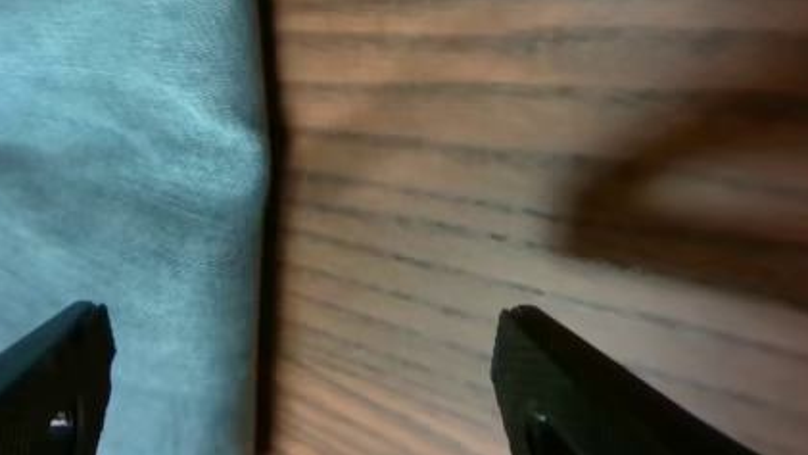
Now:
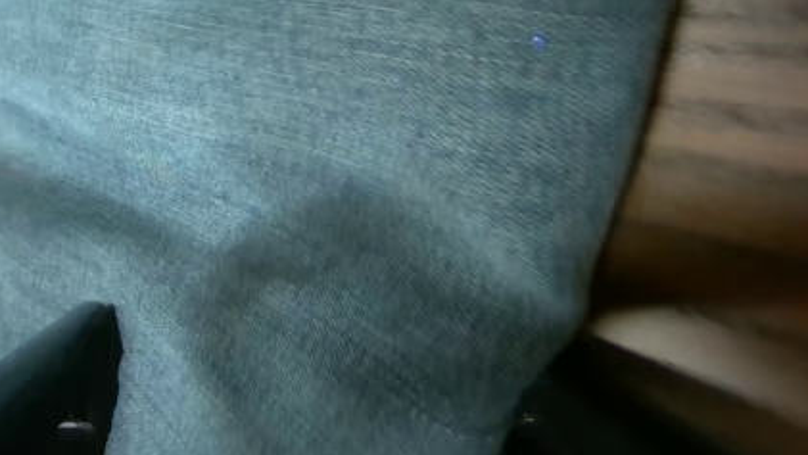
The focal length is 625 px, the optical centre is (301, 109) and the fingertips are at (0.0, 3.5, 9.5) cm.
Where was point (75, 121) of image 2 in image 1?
out of view
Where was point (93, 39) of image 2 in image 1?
out of view
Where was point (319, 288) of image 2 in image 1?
[120, 160]
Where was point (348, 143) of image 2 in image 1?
[103, 58]
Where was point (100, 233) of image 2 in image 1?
out of view
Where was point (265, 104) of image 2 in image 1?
[52, 42]
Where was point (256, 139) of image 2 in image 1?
[52, 70]
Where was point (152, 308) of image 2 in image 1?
[8, 206]
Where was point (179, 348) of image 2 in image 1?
[30, 228]
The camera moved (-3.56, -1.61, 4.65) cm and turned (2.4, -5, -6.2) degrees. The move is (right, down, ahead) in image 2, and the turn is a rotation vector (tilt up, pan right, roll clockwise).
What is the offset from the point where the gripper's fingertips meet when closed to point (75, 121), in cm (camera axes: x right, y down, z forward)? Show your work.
Match in image 1: out of view, so can't triangulate
Estimated depth ~ 14.4 cm
Right of the camera = (x - centre x) * depth / focal length = (75 - 301) * 14.4 / 625 = -5.2 cm
Down from the camera = (y - centre y) * depth / focal length = (121 - 109) * 14.4 / 625 = 0.3 cm
From the fingertips = (right, down, depth) - fingertips = (-5.2, 0.3, 14.4) - (0.0, 3.5, 9.5) = (-5.2, -3.2, 4.9) cm
Would closing now pinch that exact spot? no
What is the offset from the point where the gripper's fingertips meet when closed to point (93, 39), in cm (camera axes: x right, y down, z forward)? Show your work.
Match in image 1: out of view, so can't triangulate
Estimated depth ~ 13.6 cm
Right of the camera = (x - centre x) * depth / focal length = (93 - 301) * 13.6 / 625 = -4.5 cm
Down from the camera = (y - centre y) * depth / focal length = (39 - 109) * 13.6 / 625 = -1.5 cm
From the fingertips = (right, down, depth) - fingertips = (-4.5, -1.5, 13.6) - (0.0, 3.5, 9.5) = (-4.5, -5.0, 4.1) cm
Would closing now pinch that exact spot? no
